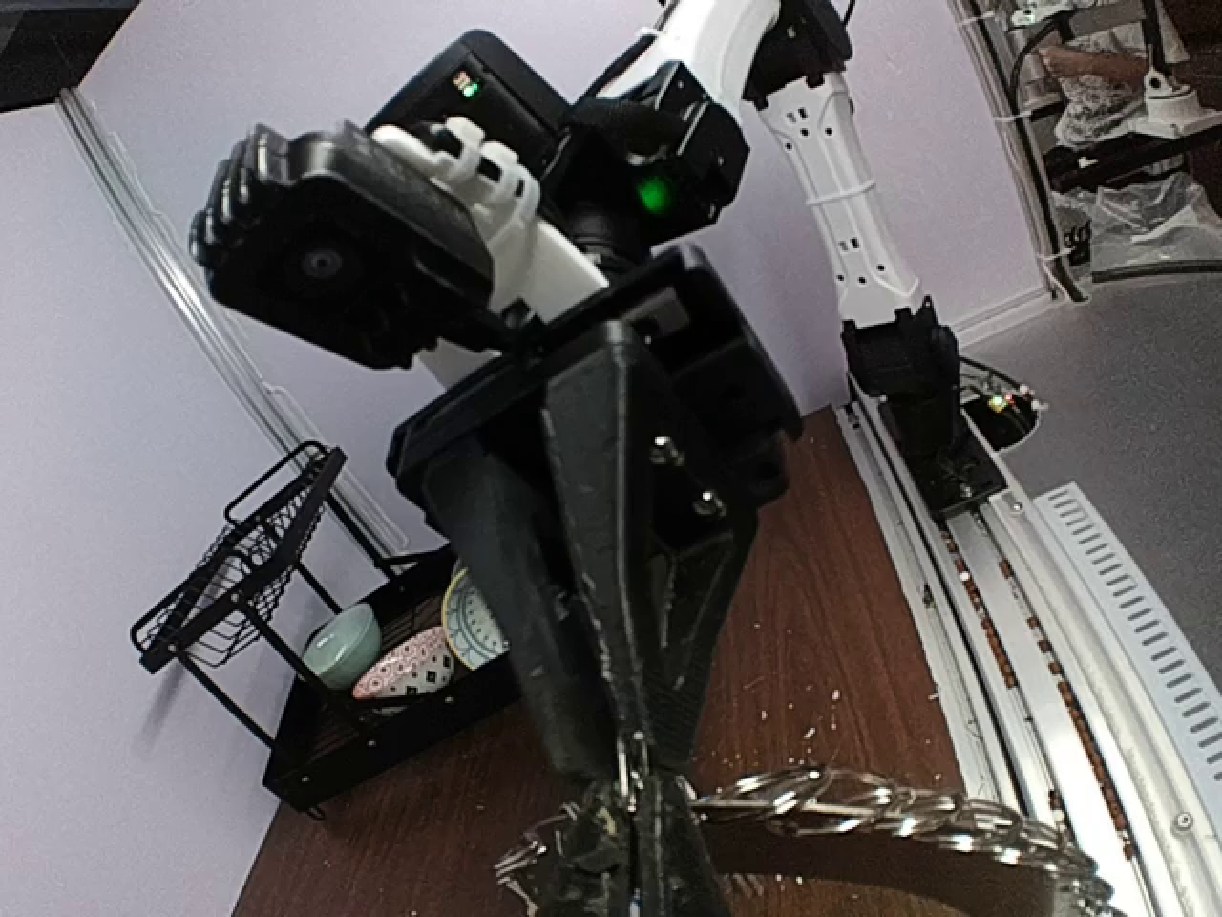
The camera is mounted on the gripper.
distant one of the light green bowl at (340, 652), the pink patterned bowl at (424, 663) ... The light green bowl
